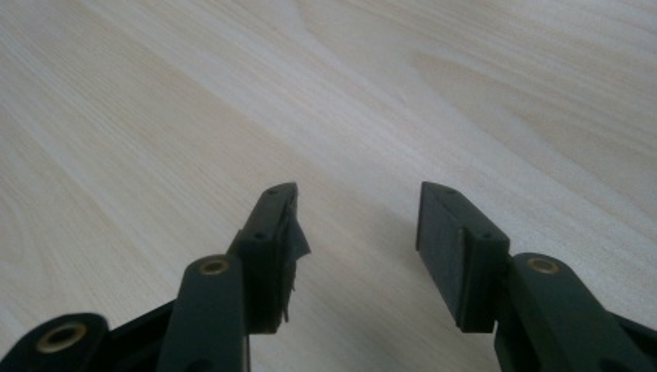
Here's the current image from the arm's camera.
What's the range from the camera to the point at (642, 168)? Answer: 118 mm
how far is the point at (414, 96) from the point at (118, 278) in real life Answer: 159 mm
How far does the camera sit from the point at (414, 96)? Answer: 144 mm
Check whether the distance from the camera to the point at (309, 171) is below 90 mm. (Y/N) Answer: N
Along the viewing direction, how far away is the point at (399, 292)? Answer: 128 mm
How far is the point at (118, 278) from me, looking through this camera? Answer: 158 mm
